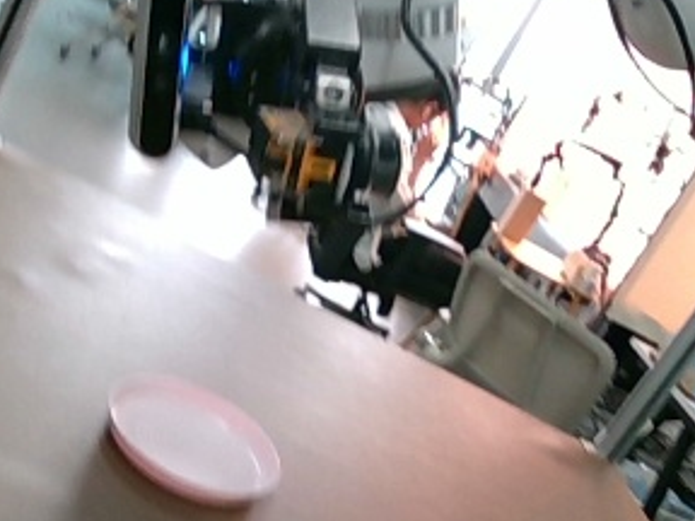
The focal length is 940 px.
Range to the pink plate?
approximately 94.5 centimeters
